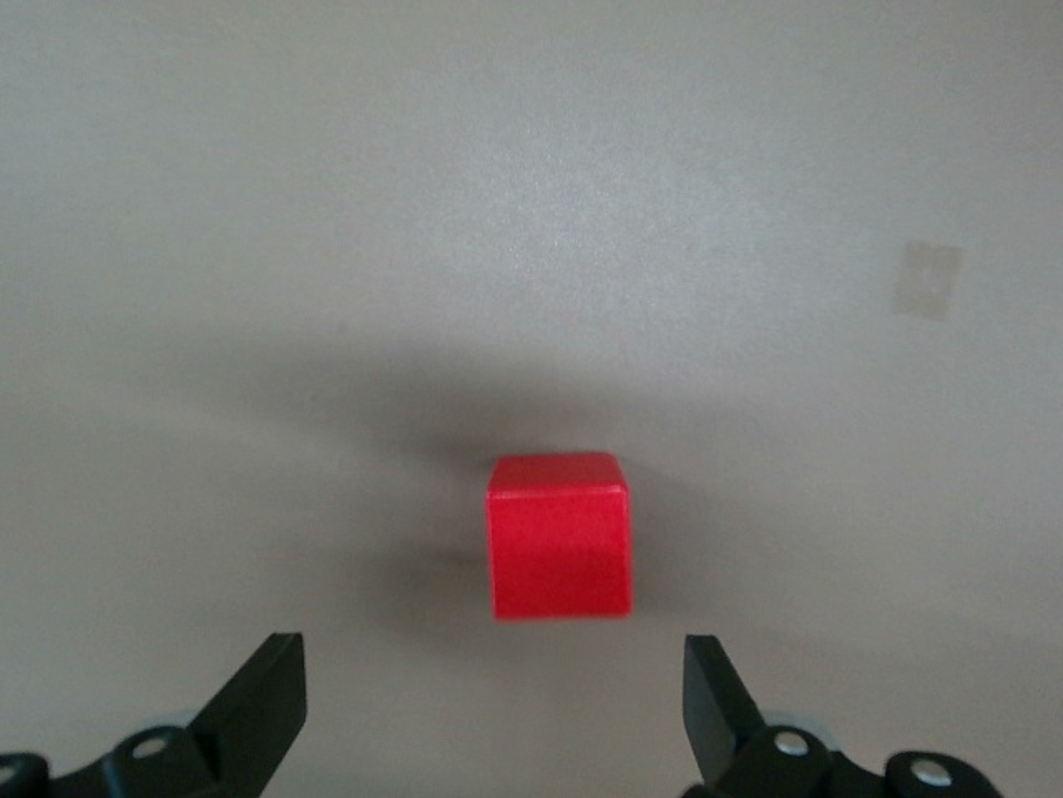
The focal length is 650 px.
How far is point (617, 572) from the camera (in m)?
0.223
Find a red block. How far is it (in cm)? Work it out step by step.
Location: (562, 536)
Edges: (488, 539), (630, 533)
Span in the image = √((630 - 488)² + (539 - 533)²) = 142 px
True span ≈ 4.9 cm
Distance from the camera = focal length × true span / span in the image = 650 × 4.9 / 142 = 22.4 cm
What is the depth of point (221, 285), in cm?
25.6
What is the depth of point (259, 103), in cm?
24.6
